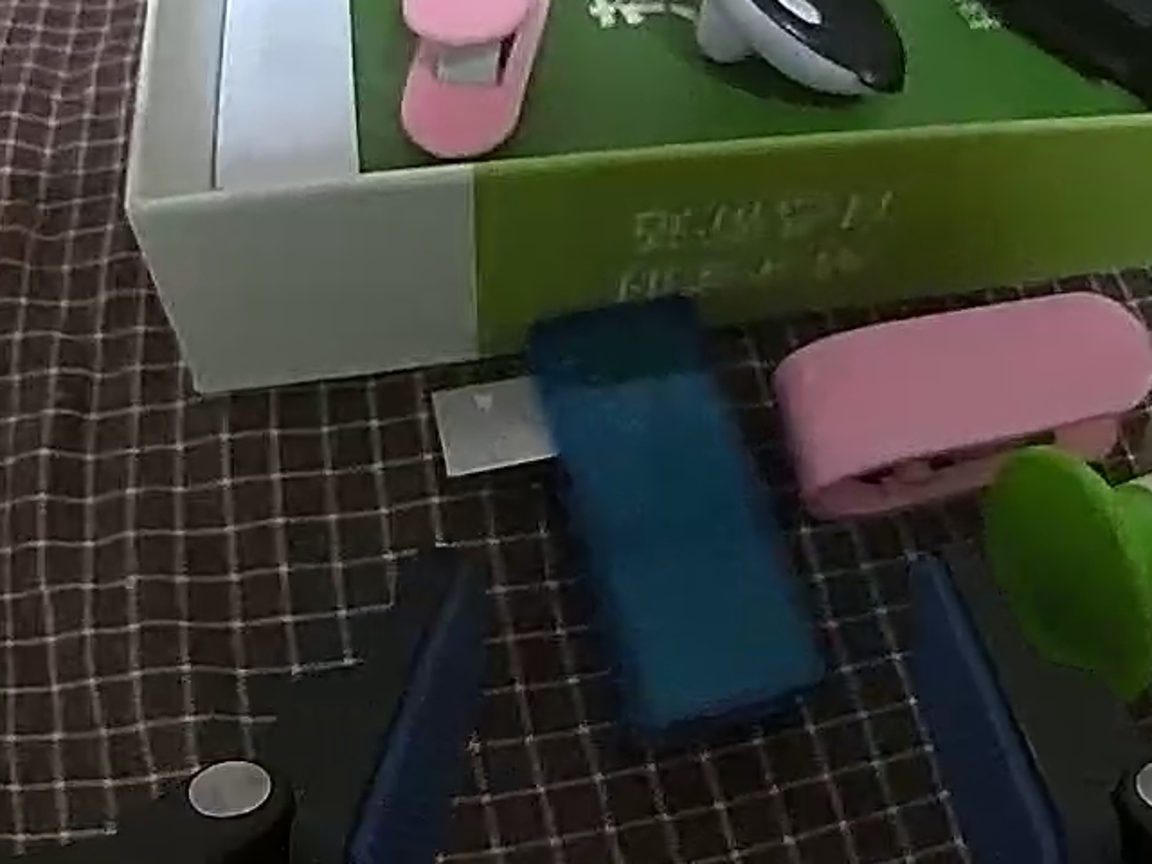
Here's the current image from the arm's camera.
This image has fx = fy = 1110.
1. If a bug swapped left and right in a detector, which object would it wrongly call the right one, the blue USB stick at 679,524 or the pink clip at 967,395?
The blue USB stick.
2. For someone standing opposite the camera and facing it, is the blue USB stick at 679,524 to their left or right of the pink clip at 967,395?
Right.
